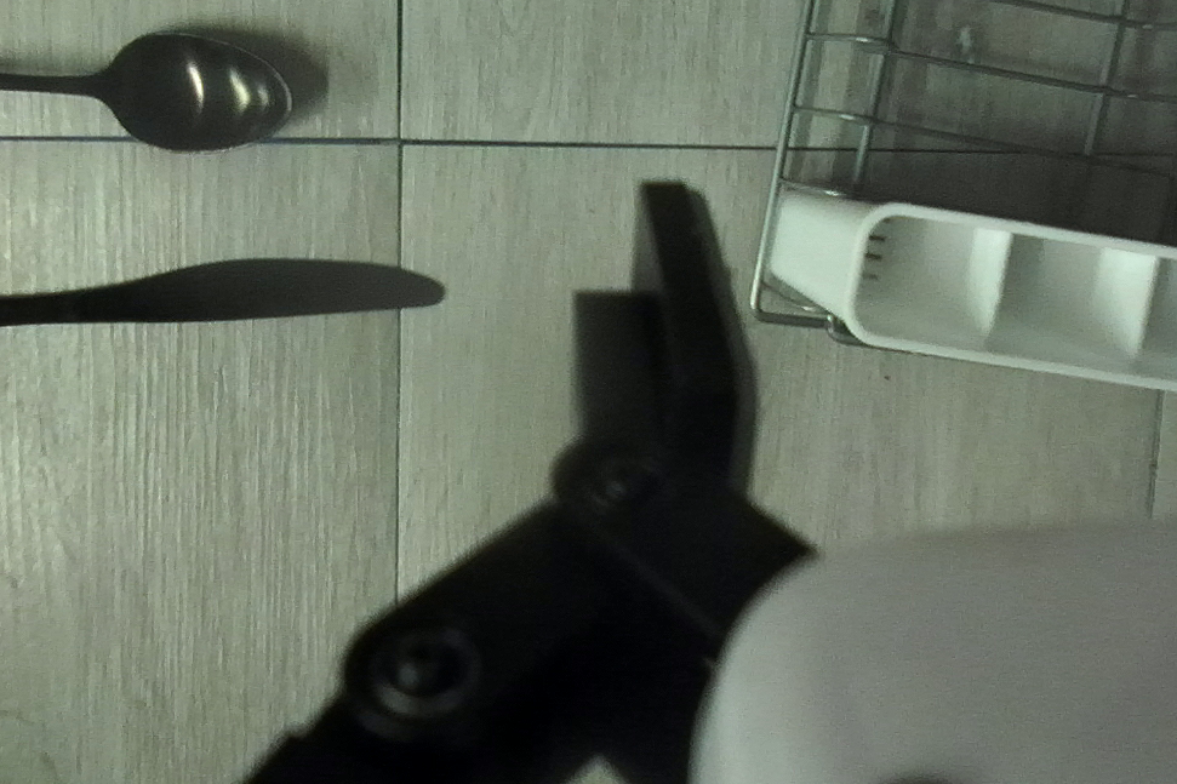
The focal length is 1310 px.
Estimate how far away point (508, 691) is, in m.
0.096
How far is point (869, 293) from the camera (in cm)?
40.3
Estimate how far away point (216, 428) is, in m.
0.475
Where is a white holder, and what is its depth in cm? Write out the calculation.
Position in the image: (963, 286)
Edge pixels: (1029, 369), (1051, 226)
Apparent span = sqrt((1051 - 1029)**2 + (369 - 226)**2) = 145 px
Real span ~ 4.6 cm
Depth = focal length * real span / apparent span = 1310 * 4.6 / 145 = 41.6 cm
